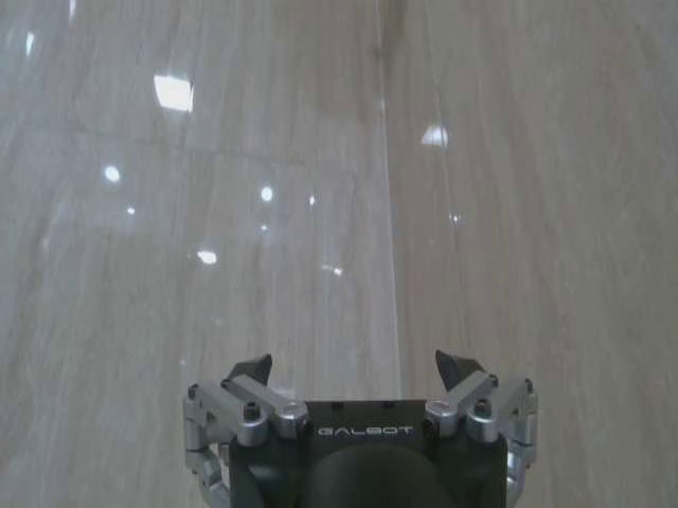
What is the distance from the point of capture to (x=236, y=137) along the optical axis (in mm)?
794

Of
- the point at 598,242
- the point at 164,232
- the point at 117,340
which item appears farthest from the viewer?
the point at 164,232

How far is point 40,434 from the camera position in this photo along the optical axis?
544 millimetres

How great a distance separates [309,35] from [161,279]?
2.009ft

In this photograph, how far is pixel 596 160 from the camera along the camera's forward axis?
0.325m

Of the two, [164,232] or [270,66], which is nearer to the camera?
[164,232]

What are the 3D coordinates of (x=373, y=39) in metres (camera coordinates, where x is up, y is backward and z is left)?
(0.471, -0.980, -0.090)

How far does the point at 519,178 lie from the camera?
42.5 centimetres

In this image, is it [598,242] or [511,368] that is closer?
[598,242]

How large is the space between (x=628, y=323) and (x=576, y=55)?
0.208 meters

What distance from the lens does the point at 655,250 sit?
272mm

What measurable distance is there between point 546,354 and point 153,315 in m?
0.640

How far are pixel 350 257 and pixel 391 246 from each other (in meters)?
0.106

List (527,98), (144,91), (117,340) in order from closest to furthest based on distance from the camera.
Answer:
1. (527,98)
2. (117,340)
3. (144,91)

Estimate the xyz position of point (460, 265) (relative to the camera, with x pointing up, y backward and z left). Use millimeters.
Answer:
(-7, -549, -189)

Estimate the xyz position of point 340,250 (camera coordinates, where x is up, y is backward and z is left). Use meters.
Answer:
(0.015, -0.772, 0.003)

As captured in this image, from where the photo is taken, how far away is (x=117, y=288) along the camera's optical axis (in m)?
0.642

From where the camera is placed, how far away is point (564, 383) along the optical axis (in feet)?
1.144

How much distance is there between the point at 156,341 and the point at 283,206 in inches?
12.81

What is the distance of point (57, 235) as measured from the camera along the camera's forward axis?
2.111ft

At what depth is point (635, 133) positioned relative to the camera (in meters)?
0.292

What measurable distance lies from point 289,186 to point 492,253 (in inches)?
18.62

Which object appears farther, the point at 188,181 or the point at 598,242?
the point at 188,181
